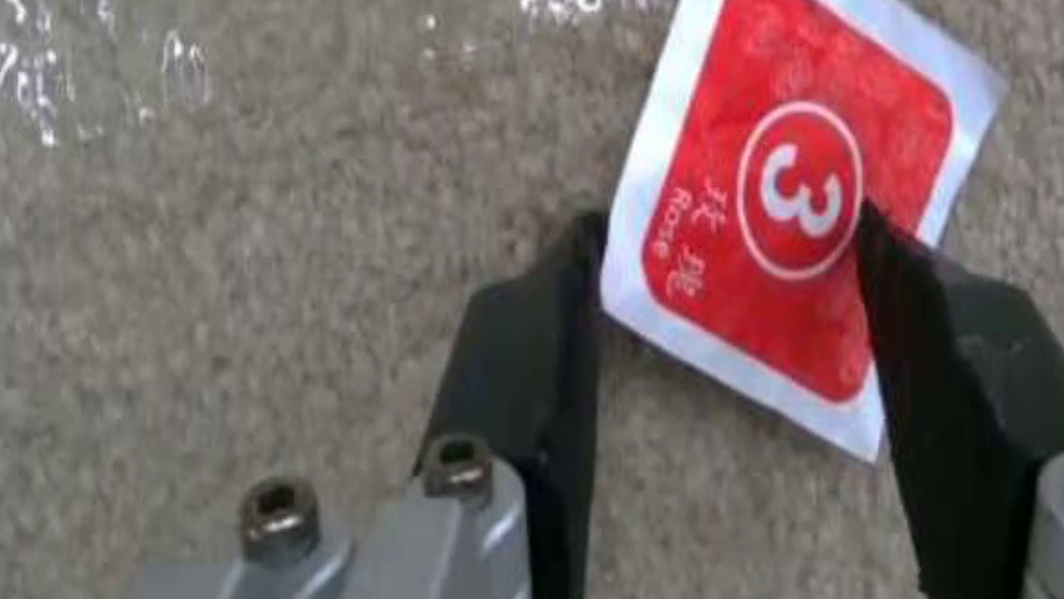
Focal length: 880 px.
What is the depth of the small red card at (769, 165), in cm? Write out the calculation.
Real span ≈ 5.5 cm
Edge pixels: (640, 120), (942, 225)
Span in pixels = √((942 - 640)² + (225 - 120)²) = 320 px
Depth = focal length × real span / span in pixels = 880 × 5.5 / 320 = 15.1 cm
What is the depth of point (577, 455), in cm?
10.4
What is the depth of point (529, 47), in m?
0.138
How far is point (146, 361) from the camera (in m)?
0.130
